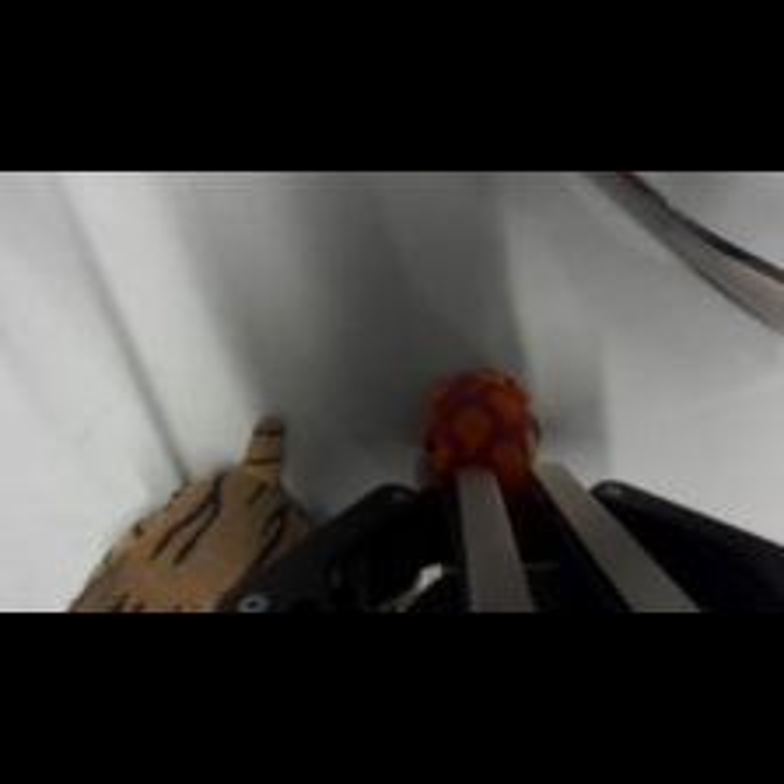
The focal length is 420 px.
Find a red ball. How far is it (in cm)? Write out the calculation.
Pixel: (477, 421)
Endpoints: (423, 418), (533, 441)
Apparent span = sqrt((533 - 423)^2 + (441 - 418)^2) = 112 px
Real span ≈ 3.4 cm
Distance from the camera = focal length * real span / apparent span = 420 * 3.4 / 112 = 12.8 cm
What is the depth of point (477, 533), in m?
0.09
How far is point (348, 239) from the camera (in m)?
0.15
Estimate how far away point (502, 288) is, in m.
0.15
